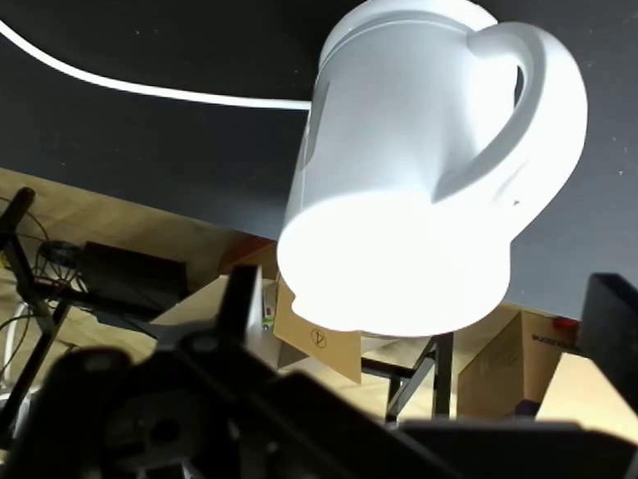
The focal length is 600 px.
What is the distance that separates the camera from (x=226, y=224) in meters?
0.612

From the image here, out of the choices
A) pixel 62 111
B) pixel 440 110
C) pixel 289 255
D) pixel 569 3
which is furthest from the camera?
pixel 62 111

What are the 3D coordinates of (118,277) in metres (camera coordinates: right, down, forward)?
(-0.715, 0.133, 2.132)

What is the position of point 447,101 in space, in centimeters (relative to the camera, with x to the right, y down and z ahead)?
(6.5, -7.1, 30.5)

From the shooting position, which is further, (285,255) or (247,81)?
(247,81)

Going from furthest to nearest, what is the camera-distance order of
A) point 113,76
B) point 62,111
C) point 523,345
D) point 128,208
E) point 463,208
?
point 128,208 → point 523,345 → point 62,111 → point 113,76 → point 463,208

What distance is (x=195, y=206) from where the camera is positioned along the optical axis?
1.959ft

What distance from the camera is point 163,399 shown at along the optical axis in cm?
11.2

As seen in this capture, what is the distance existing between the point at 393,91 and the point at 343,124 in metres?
0.032

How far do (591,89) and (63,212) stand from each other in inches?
78.08

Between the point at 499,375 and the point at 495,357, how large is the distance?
0.313ft

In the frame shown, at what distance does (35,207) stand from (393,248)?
6.802ft

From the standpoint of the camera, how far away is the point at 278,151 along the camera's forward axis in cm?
51.5

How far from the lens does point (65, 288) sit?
7.368 ft

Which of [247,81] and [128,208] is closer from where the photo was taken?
[247,81]

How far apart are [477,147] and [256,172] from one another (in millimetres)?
287

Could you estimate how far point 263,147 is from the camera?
515 mm

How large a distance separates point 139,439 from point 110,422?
0.020 metres

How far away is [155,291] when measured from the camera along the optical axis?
2.118m

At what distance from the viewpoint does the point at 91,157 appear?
566 millimetres

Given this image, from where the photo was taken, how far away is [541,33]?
11.45 inches

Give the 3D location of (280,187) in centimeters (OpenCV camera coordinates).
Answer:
(-3.5, -4.8, 55.1)
